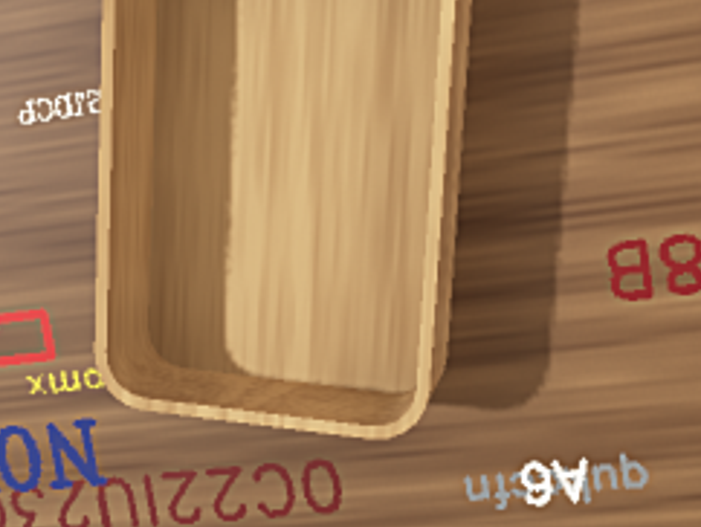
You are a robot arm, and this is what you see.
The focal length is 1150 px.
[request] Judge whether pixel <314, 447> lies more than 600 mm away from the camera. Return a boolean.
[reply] False
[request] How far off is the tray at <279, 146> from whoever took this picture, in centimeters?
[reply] 23.2 cm
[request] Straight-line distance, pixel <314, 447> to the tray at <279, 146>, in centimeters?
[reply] 6.5 cm
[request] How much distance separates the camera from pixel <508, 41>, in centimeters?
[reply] 22.0 cm
